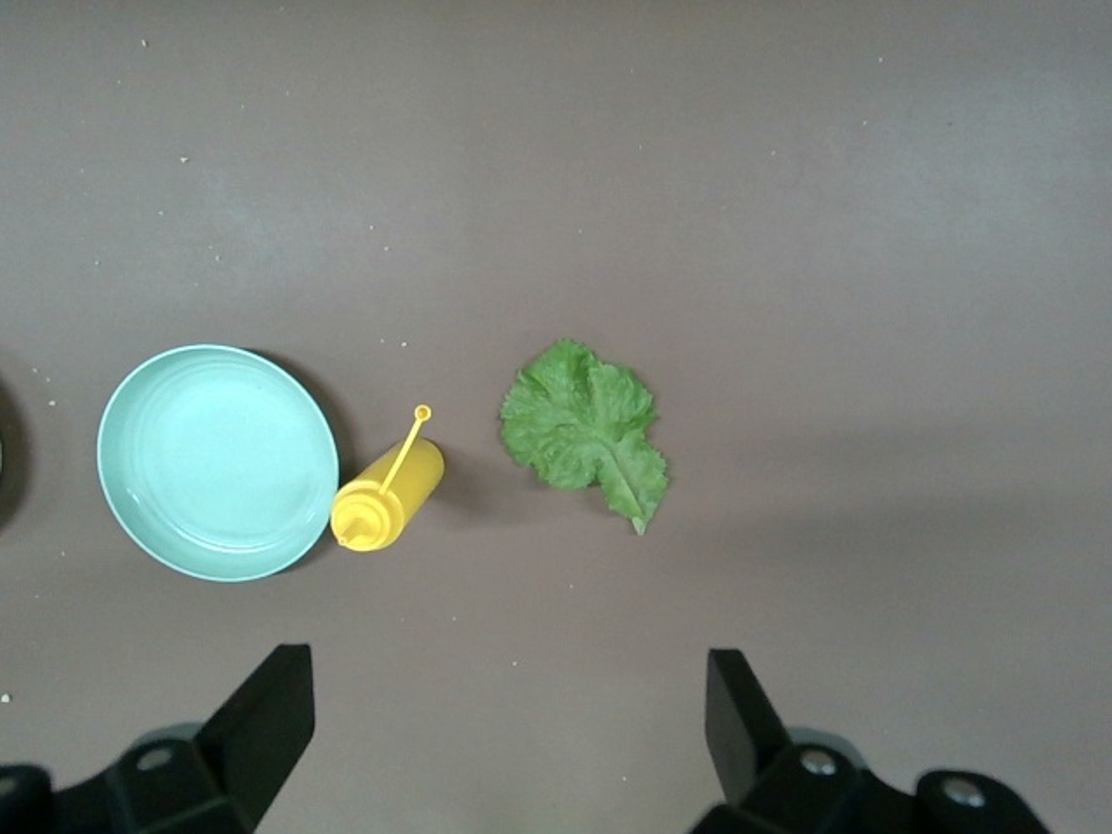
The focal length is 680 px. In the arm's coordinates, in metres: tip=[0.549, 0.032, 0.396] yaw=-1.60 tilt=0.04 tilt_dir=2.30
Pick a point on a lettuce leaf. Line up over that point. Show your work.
Lettuce leaf: pixel (577, 412)
Spot straight below the gripper: (556, 425)
Gap right in the image ~ 0.018 m
Gap up in the image ~ 0.011 m
Image right, in the arm's axes = (cos(yaw), sin(yaw)) = (cos(-1.60), sin(-1.60)) = (-0.029, -1.000)
Image up, in the arm's axes = (-sin(yaw), cos(yaw)) = (1.000, -0.029)
Move = gap right * image right + gap up * image up = 0.018 * (-0.029, -1.000) + 0.011 * (1.000, -0.029) = (0.010, -0.018) m
New position = tip + move = (0.549, 0.032) + (0.010, -0.018) = (0.559, 0.014) m
Distance to move = sqrt(0.010**2 + (-0.018)**2) = 0.021 m
Lined up before moving (within 0.02 m)? 0.021 >= 0.02, so no
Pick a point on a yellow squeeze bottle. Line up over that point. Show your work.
Yellow squeeze bottle: pixel (376, 504)
Spot straight below the gripper: (556, 425)
Gap right in the image ~ -0.107 m
Gap up in the image ~ -0.027 m
Image right, in the arm's axes = (cos(yaw), sin(yaw)) = (cos(-1.60), sin(-1.60)) = (-0.029, -1.000)
Image up, in the arm's axes = (-sin(yaw), cos(yaw)) = (1.000, -0.029)
Move = gap right * image right + gap up * image up = -0.107 * (-0.029, -1.000) + (-0.027) * (1.000, -0.029) = (-0.024, 0.108) m
New position = tip + move = (0.549, 0.032) + (-0.024, 0.108) = (0.525, 0.140) m
Distance to move = sqrt((-0.024)**2 + 0.108**2) = 0.111 m
Lined up before moving (within 0.02 m)? 0.111 >= 0.02, so no
